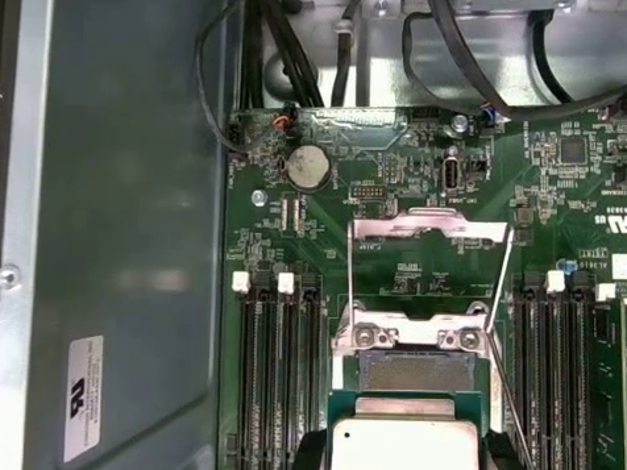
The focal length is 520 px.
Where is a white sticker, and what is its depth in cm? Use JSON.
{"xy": [83, 396], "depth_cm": 13.6}
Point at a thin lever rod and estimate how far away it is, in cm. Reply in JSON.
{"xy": [351, 261], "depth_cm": 23.4}
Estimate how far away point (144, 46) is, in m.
0.163
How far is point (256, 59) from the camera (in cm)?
26.9
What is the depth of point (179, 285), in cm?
20.1
